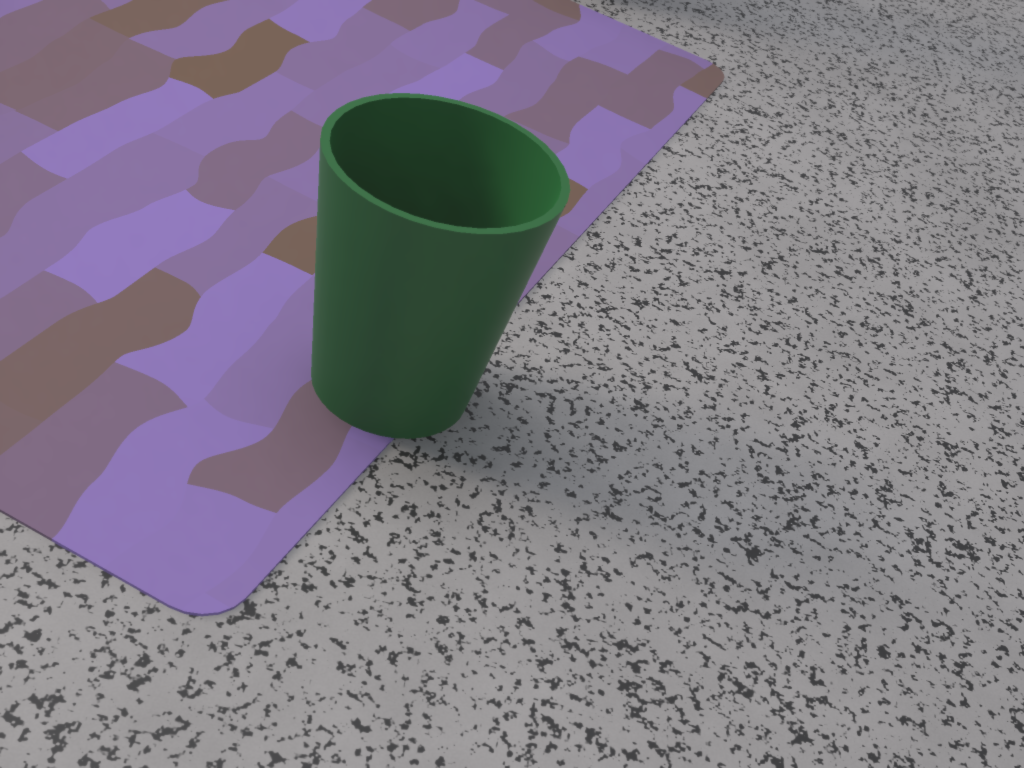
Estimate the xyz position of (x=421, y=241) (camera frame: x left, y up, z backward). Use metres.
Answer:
(0.027, 0.043, -0.430)

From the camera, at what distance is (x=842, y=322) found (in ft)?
2.057

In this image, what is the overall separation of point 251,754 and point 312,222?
25.8 centimetres

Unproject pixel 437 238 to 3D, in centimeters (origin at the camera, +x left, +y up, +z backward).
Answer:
(2.2, 4.4, -42.9)

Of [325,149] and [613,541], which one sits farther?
[613,541]

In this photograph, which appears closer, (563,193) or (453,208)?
(563,193)

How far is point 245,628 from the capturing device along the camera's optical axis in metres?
0.417

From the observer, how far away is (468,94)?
70.0cm

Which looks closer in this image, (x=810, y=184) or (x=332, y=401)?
(x=332, y=401)

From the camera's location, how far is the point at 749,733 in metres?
0.434

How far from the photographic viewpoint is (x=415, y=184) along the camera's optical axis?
1.647ft

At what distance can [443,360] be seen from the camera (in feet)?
1.541

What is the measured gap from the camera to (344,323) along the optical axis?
1.530 ft

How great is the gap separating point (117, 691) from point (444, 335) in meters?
0.149

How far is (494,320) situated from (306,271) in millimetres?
118

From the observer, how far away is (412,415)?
19.19 inches

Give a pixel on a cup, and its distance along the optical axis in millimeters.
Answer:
(418, 276), 440 millimeters

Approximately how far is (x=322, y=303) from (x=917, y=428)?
0.254m
